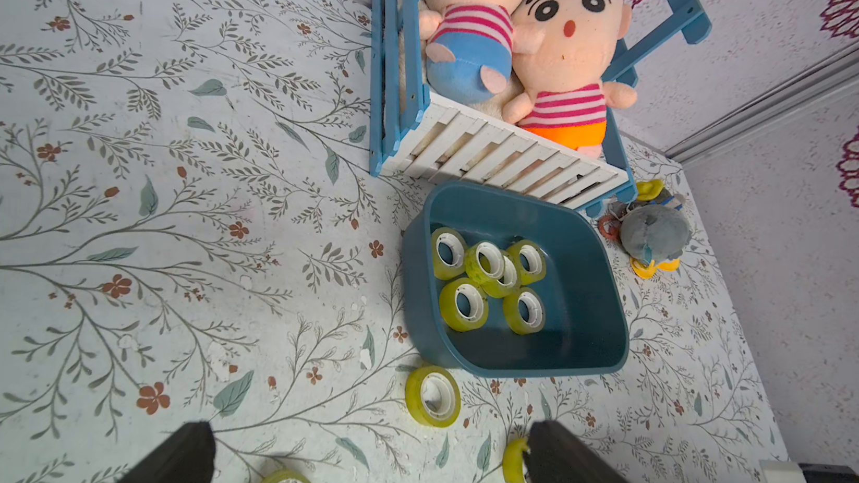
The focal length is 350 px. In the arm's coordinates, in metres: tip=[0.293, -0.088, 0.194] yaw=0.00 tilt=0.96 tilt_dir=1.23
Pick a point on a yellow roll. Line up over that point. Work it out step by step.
Yellow roll: pixel (430, 386)
Spot straight below the gripper: (266, 418)
Gap right in the image ≈ 0.142 m
Gap up in the image ≈ 0.022 m
Image right, in the arm's axes = (cos(yaw), sin(yaw)) = (cos(0.00), sin(0.00)) = (1.000, 0.000)
Image up, in the arm's axes = (-sin(yaw), cos(yaw)) = (0.000, 1.000)
Move = gap right * image right + gap up * image up = 0.142 * (1.000, 0.000) + 0.022 * (0.000, 1.000) = (0.142, 0.022) m
New position = tip + move = (0.293, -0.088) + (0.142, 0.022) = (0.435, -0.066) m
Length of the move = sqrt(0.142^2 + 0.022^2) = 0.144 m
Lined up already (within 0.02 m)? 0.144 >= 0.02, so no
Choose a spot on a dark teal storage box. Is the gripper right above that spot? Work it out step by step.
Dark teal storage box: pixel (580, 345)
Spot straight below the gripper: (266, 418)
Gap right in the image ≈ 0.340 m
Gap up in the image ≈ 0.066 m
Image right, in the arm's axes = (cos(yaw), sin(yaw)) = (cos(0.00), sin(0.00)) = (1.000, 0.000)
Image up, in the arm's axes = (-sin(yaw), cos(yaw)) = (0.000, 1.000)
Move = gap right * image right + gap up * image up = 0.340 * (1.000, 0.000) + 0.066 * (0.000, 1.000) = (0.340, 0.066) m
New position = tip + move = (0.293, -0.088) + (0.340, 0.066) = (0.633, -0.022) m
Length of the move = sqrt(0.340^2 + 0.066^2) = 0.346 m
Lined up (within 0.02 m)? 0.346 >= 0.02, so no
